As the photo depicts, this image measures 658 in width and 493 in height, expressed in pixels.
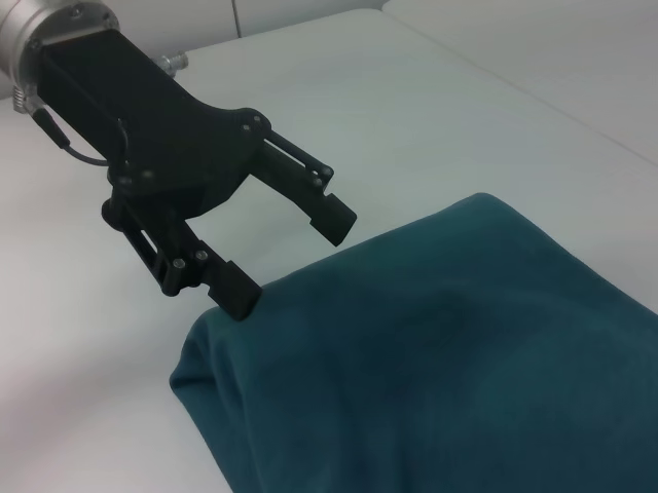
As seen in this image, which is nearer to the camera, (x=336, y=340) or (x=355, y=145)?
(x=336, y=340)

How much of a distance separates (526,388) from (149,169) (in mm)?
223

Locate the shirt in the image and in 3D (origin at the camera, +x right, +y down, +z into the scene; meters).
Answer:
[442,359], at (0.061, 0.064, 0.356)

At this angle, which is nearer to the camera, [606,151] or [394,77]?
[606,151]

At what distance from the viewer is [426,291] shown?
398mm

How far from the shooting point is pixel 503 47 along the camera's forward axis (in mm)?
674

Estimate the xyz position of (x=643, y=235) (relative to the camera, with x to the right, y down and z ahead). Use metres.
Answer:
(0.206, -0.008, 0.420)

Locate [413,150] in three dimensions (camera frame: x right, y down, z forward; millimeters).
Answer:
(68, -84, 536)

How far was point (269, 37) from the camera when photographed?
0.767m

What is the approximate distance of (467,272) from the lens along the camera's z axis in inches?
16.07

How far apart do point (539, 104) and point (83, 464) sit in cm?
46.9

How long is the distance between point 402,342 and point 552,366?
84 mm

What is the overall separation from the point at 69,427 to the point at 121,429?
0.030 m

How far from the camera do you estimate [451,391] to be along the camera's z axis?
0.339m

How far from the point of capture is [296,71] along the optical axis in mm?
682

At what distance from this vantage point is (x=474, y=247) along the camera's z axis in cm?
42.7

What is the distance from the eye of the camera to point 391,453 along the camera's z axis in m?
0.313

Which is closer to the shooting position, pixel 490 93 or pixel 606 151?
pixel 606 151
